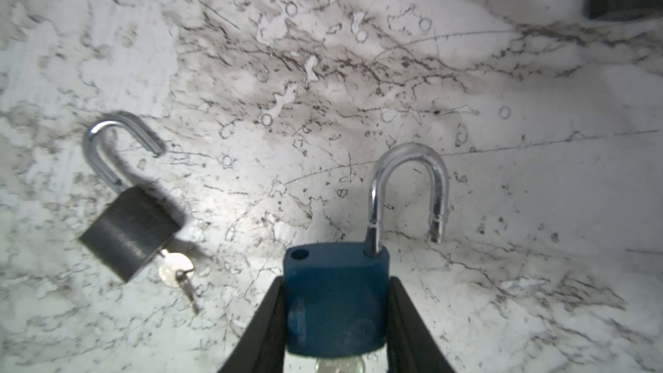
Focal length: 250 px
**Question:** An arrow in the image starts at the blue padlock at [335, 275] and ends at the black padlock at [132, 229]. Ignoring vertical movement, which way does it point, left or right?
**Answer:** left

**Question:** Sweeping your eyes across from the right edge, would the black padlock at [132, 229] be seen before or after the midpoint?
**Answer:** after

